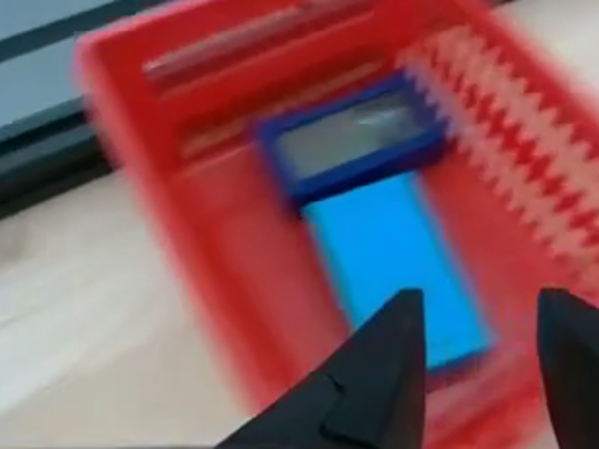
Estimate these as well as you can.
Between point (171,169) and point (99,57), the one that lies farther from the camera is point (171,169).
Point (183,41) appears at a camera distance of 20.1 centimetres.
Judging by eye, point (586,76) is 23.7 centimetres from the camera.
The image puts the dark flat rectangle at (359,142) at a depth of 21.3 centimetres.
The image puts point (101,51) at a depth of 19.2 centimetres.
